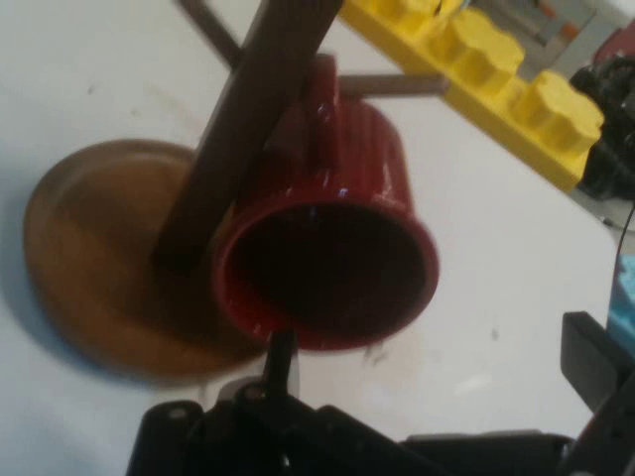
> How far does point (137, 63) lie from the point of view of this shot? Give it in meters. Roughly is fine.
0.42m
> distance from camera to point (282, 265)? Give it in meters. Roughly is fine.
0.32m
> please estimate depth for point (362, 125)
Give it in meters. Roughly is fine.
0.27m
> Is point (344, 353) more than 0.22m from where the picture was taken? True or false?
true
> What's nearer the camera in this picture, point (151, 149) or point (596, 237)?
point (151, 149)
